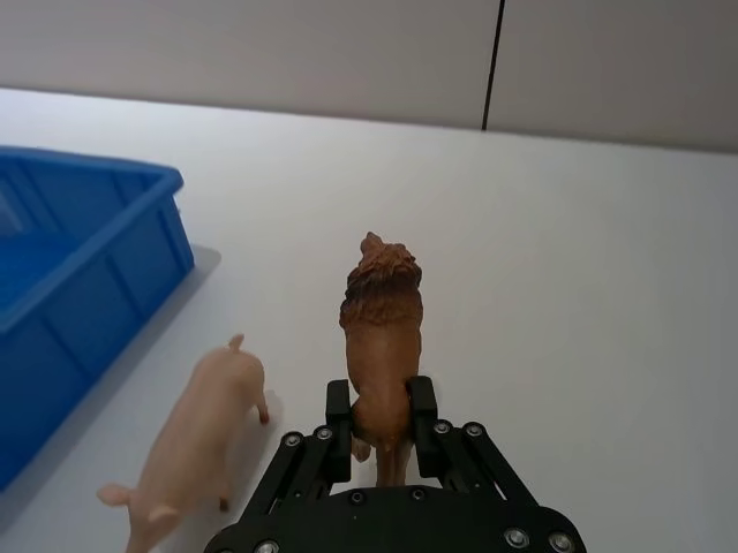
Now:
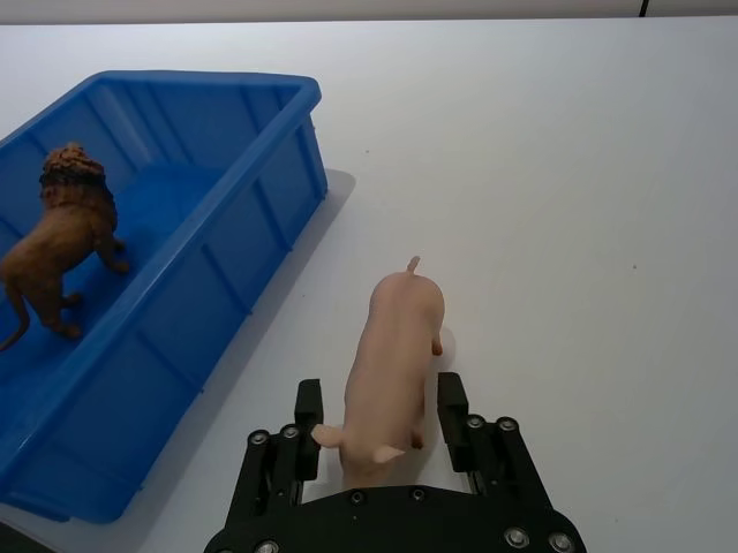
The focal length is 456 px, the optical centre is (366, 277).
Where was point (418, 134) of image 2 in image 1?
[284, 216]
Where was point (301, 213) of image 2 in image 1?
[162, 286]
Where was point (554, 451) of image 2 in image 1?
hidden
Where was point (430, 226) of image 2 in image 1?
[281, 300]
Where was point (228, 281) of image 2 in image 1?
[72, 351]
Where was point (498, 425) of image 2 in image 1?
on the gripper
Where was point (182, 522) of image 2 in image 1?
out of view
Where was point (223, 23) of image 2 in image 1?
[121, 100]
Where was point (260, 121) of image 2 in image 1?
[127, 201]
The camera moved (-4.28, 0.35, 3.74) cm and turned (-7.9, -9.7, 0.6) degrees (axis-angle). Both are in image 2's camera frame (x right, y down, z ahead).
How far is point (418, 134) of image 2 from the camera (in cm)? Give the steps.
Same point in image 1: (284, 216)
Lens distortion: small
Corrected for the turn = (284, 216) rotated by (7.9, 9.7, -0.6) degrees = (360, 152)
Disparity in x = 360 - 418 = -58 px
Pixels from centre = 360 - 366 = -6 px
Depth = (focal length × move right - pixels from centre × move ahead) / disparity = (456 × (-4.28) - (-6) × 3.74) / (-58) = (-1951.68 - (-22.44)) / (-58) = -1929.24 / (-58) = 33.3 cm
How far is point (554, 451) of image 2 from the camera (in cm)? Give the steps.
Same point in image 1: hidden, so can't triangulate
Depth by eye ≈ 17.9 cm
